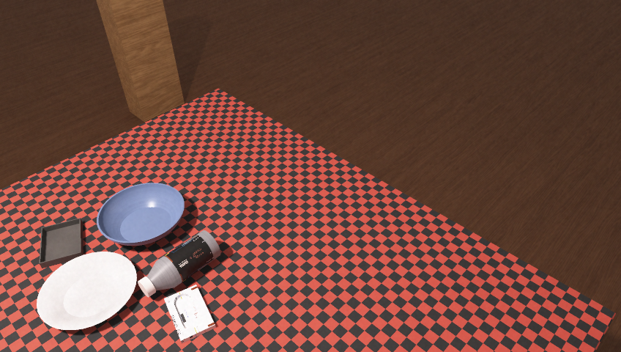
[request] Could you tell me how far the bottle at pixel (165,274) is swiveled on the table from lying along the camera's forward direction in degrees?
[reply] 44°
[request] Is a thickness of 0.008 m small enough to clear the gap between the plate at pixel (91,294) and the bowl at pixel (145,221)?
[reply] Yep
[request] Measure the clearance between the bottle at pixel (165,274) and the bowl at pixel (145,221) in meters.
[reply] 0.042 m
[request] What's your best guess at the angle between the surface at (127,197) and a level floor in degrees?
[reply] 54°
